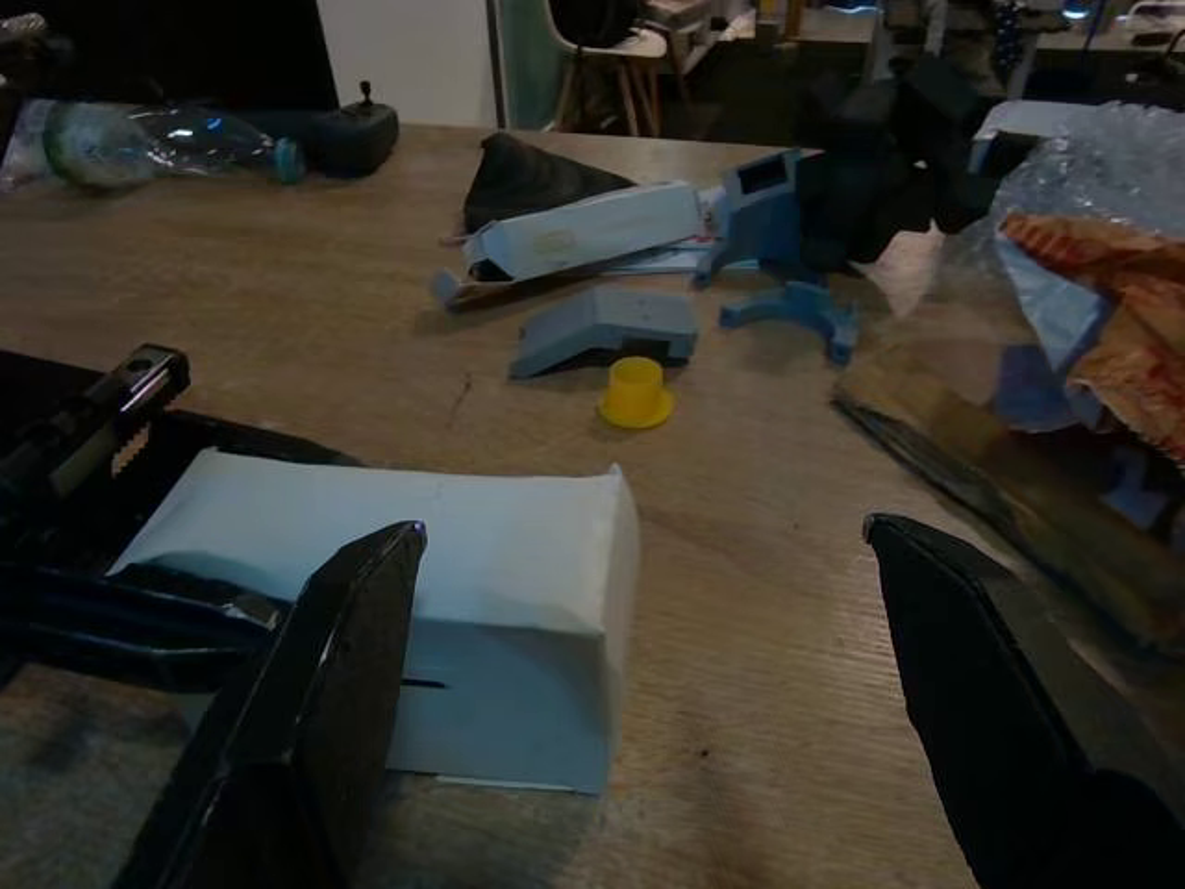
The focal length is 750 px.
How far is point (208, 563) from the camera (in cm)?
14.9
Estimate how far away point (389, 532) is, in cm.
10.0
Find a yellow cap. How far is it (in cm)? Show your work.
Location: (636, 402)
Edge pixels: (629, 427), (650, 360)
Size in the image = sqrt((650 - 629)**2 + (427 - 360)**2) = 70 px
True size ~ 2.8 cm
Distance = focal length * true size / size in the image = 750 * 2.8 / 70 = 30.0 cm
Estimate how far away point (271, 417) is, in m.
0.309
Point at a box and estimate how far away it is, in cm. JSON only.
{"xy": [528, 569], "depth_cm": 14.5}
